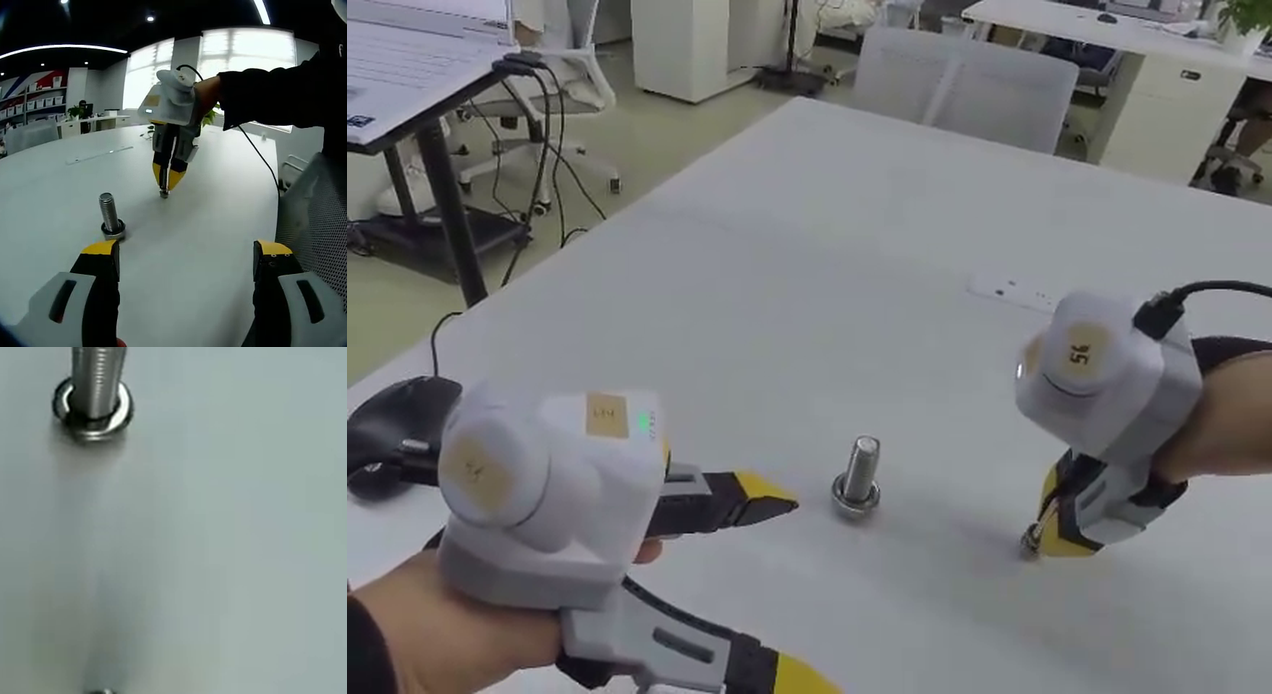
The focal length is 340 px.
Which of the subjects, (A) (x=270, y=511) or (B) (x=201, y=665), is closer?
(B) (x=201, y=665)

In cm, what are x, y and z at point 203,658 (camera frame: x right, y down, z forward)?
(1.5, 6.0, 14.4)

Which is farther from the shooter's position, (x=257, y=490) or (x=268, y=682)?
(x=257, y=490)

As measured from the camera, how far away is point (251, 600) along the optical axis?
0.157m

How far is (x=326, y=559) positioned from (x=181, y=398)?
0.116m

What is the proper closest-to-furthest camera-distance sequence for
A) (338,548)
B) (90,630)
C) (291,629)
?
(90,630) < (291,629) < (338,548)

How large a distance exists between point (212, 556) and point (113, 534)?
0.047 metres

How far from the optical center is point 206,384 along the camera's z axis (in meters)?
0.184

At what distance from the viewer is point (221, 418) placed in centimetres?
18.0

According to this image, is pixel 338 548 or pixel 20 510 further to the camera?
pixel 338 548

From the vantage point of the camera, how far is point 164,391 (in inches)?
6.89

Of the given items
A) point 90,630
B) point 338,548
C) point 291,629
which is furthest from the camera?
point 338,548

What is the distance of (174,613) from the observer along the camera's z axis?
0.145m

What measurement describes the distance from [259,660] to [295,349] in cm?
20.9

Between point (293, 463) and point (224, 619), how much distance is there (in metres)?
0.096

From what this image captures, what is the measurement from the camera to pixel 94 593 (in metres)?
0.138

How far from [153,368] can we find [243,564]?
11.4cm

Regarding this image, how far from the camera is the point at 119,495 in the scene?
0.500 ft

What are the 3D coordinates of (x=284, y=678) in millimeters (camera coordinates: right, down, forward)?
(60, 75, 153)

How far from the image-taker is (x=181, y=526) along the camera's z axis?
157mm

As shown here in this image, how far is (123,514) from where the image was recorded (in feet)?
0.493

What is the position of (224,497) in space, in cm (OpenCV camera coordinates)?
(2.5, -1.2, 16.7)
